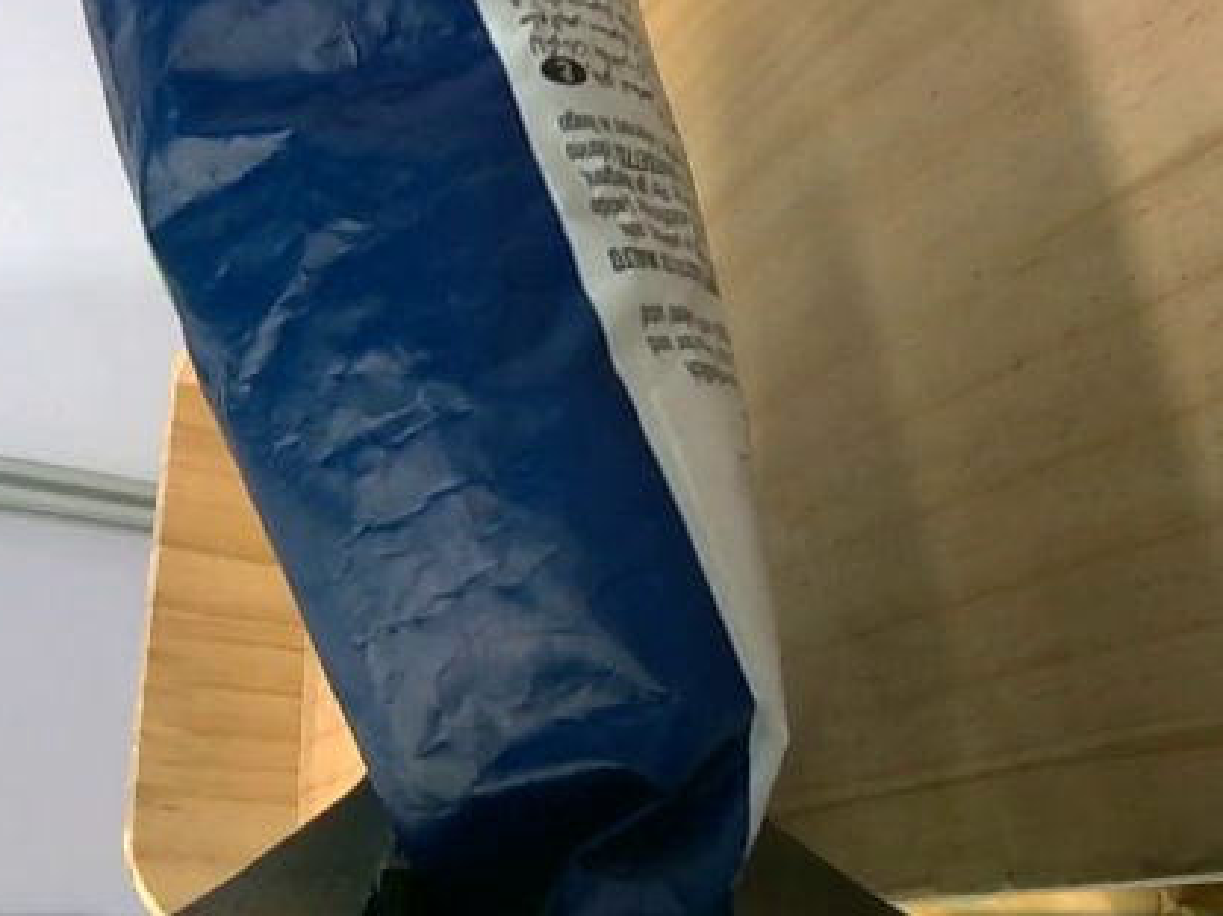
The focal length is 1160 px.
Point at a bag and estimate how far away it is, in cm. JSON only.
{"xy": [399, 134], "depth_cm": 8.3}
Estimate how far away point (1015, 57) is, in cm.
15.0
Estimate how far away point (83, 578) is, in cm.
80.7
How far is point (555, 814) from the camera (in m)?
0.078
